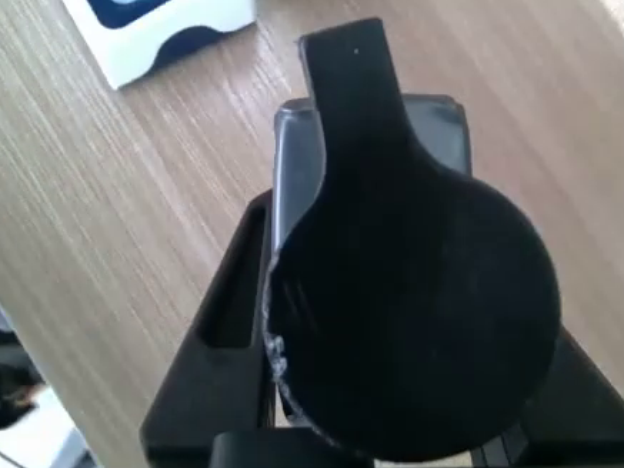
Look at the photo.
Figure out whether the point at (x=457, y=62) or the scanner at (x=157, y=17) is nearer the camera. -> the scanner at (x=157, y=17)
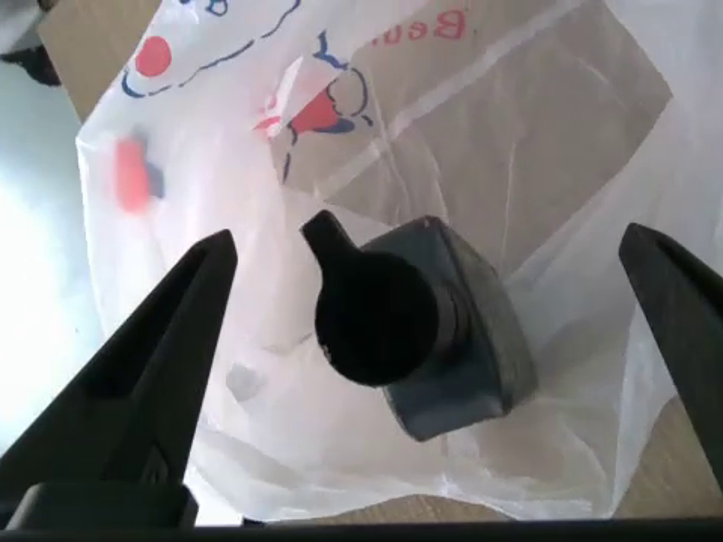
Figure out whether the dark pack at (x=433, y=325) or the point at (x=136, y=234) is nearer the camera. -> the dark pack at (x=433, y=325)
